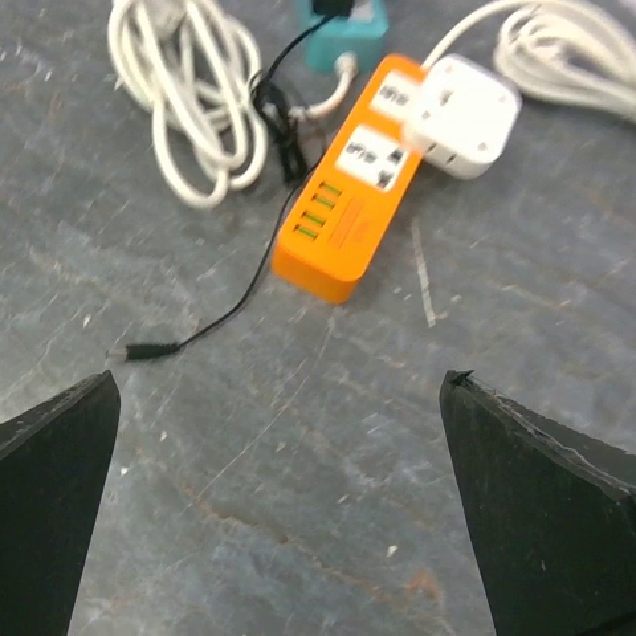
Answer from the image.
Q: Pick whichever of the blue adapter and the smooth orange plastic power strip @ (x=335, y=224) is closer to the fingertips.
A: The smooth orange plastic power strip.
